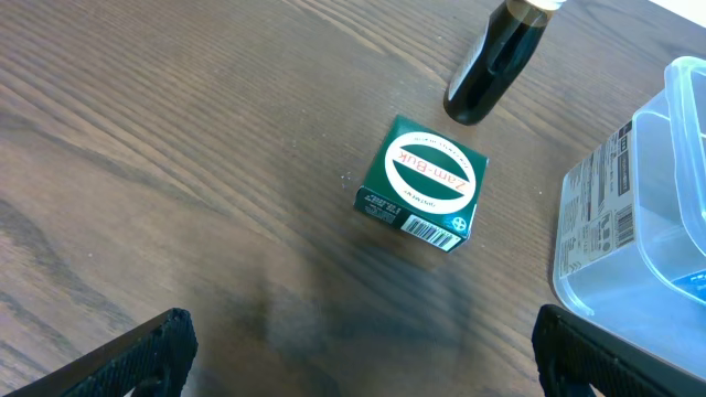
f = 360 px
Quick one: fingertip distance to the small bottle? about 0.194 m
Is it the green square box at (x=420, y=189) or the container at (x=629, y=280) that's closer to the gripper fingers? the green square box
